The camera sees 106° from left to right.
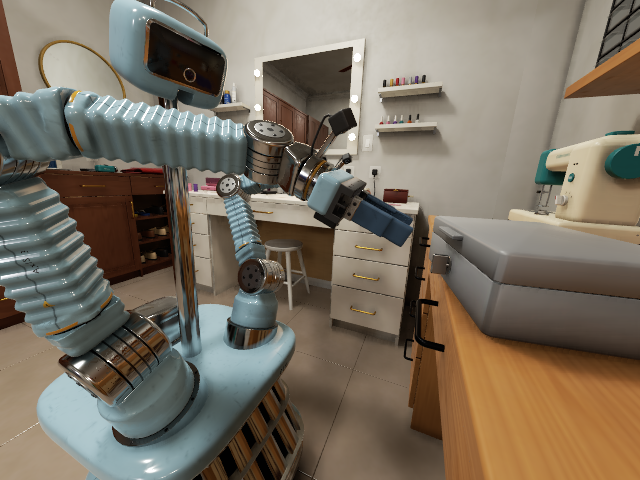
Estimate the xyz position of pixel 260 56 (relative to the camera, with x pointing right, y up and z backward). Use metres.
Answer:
(-0.479, 1.476, -1.934)

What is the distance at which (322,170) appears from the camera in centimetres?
31.8

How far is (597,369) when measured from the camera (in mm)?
185

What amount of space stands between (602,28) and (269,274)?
177.1 cm

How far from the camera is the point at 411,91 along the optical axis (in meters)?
1.52

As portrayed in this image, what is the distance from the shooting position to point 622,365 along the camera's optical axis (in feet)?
0.63

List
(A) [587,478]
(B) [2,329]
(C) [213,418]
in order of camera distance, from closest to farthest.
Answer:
1. (A) [587,478]
2. (C) [213,418]
3. (B) [2,329]

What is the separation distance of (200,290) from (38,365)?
930 millimetres

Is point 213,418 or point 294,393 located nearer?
point 213,418

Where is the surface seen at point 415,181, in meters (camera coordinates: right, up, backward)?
(0.669, 0.410, -1.683)

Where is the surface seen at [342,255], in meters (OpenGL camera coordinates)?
(0.131, -0.090, -1.400)

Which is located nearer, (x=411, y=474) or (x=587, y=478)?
(x=587, y=478)

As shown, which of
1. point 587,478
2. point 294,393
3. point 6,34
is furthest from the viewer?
point 6,34

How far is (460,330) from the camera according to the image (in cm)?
22.9

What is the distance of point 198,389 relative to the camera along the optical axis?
0.50 metres

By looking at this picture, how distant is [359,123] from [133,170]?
6.573ft

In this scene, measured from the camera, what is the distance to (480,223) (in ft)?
1.17

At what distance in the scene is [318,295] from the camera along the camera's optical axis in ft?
6.53

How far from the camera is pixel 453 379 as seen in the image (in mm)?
254

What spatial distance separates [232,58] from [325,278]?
6.664 feet

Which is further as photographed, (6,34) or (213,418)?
(6,34)

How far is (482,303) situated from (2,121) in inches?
19.80

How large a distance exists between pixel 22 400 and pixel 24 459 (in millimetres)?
327
